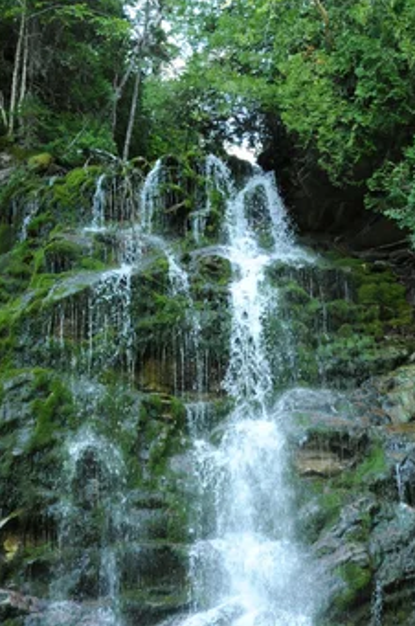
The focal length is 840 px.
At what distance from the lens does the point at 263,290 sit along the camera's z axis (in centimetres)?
1505

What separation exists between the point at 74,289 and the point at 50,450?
11.5 ft

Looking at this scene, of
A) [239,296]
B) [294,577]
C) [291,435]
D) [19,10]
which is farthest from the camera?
[19,10]

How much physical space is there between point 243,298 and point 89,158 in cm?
791

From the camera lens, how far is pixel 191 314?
14105mm

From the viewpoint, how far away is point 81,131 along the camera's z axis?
2226 centimetres

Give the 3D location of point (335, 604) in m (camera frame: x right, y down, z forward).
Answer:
(1.48, 3.37, 9.49)

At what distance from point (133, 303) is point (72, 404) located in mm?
2595

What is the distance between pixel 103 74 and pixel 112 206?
8.72 meters

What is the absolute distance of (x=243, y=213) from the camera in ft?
62.8

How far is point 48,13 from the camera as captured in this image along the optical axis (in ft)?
75.8

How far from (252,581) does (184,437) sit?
263 cm

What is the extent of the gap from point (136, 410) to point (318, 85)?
8.20 meters

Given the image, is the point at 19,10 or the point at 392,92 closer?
the point at 392,92

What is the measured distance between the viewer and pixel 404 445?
11.6 meters

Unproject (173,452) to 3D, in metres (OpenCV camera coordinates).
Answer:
(-0.48, 1.99, 11.80)

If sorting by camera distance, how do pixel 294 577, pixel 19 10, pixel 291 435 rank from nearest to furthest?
1. pixel 294 577
2. pixel 291 435
3. pixel 19 10

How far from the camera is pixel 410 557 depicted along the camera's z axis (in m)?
9.94

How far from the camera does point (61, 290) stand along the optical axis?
13921 millimetres

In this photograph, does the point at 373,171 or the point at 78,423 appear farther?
the point at 373,171

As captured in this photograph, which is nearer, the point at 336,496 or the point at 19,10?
the point at 336,496

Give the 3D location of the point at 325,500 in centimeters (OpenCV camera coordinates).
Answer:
(156, 246, 1092)

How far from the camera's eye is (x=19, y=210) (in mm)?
17266
